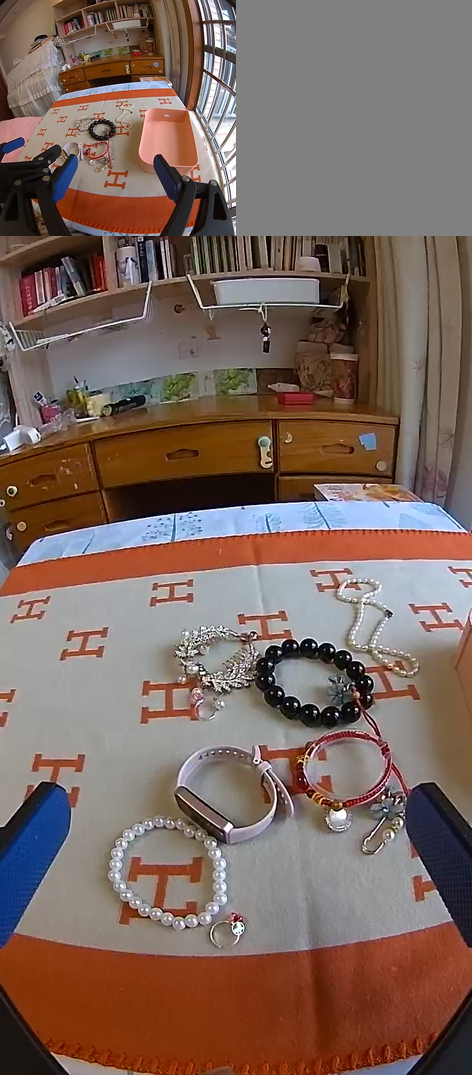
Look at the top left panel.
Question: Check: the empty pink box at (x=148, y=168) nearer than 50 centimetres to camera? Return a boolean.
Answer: True

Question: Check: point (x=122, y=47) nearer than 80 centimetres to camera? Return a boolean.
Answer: False

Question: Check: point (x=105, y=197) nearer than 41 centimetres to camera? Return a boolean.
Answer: True

